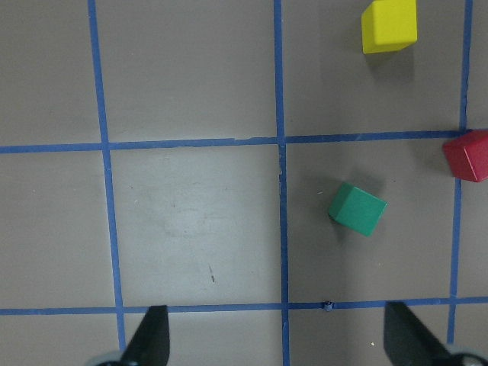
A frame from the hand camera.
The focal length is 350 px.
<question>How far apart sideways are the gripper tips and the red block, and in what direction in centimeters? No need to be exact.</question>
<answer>right 25</answer>
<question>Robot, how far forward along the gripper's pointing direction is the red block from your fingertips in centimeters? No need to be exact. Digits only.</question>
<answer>28</answer>
